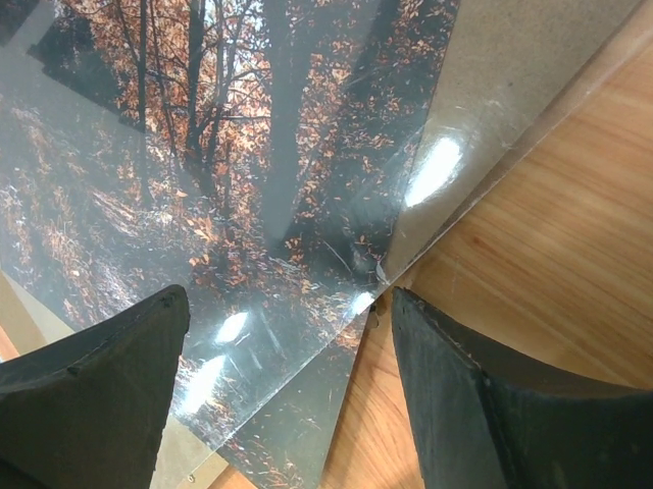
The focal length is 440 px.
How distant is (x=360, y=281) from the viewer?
0.155 metres

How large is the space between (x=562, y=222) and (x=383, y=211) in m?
0.051

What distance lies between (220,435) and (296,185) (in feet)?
0.476

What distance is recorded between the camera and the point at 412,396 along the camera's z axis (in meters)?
0.128

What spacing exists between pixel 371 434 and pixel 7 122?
0.948 feet

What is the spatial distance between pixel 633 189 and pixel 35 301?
35.8 cm

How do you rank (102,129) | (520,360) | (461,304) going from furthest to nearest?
1. (102,129)
2. (461,304)
3. (520,360)

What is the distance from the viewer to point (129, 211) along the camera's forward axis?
217 mm

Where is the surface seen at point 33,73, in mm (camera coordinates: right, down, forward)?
(-168, -98, 240)

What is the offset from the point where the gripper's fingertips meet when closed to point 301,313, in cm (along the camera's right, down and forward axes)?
(0.3, 1.0, 2.2)

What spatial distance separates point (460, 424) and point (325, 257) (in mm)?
80

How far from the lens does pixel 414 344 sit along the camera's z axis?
12.3 centimetres

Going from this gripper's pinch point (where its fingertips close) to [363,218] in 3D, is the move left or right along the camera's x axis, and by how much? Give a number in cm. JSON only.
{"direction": "right", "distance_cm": 2.5}

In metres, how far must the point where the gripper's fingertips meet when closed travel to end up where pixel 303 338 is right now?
0.033

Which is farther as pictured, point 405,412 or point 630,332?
point 405,412

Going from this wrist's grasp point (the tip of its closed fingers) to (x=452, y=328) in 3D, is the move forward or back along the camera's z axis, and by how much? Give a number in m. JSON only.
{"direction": "back", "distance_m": 0.046}

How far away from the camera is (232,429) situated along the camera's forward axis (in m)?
0.216

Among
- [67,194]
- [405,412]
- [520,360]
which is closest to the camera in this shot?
[520,360]

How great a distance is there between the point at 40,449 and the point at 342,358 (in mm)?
117

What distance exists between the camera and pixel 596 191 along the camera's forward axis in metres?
0.111

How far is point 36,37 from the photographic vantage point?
22.9 cm

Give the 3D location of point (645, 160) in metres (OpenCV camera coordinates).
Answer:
(0.074, -0.020, 0.104)

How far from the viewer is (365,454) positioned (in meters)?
0.185

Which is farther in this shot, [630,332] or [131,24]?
[131,24]

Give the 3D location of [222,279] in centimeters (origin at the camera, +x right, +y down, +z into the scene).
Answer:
(-4.5, 1.5, 18.9)

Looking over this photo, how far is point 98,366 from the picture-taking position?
83 mm

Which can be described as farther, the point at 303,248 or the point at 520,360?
the point at 303,248
